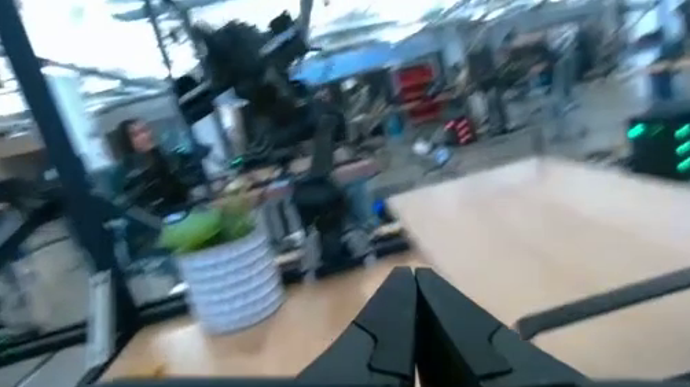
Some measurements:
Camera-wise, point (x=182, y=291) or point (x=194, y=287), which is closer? point (x=194, y=287)
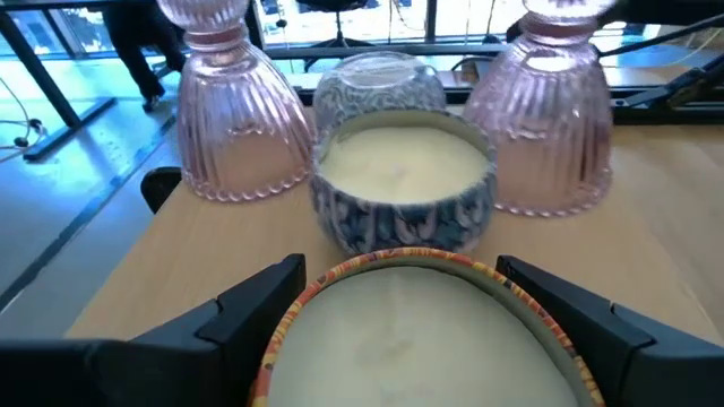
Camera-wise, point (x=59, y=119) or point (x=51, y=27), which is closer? point (x=59, y=119)
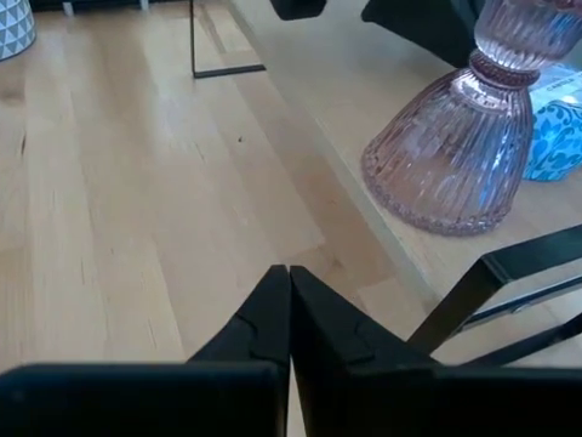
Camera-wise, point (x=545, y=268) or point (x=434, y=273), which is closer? point (x=545, y=268)
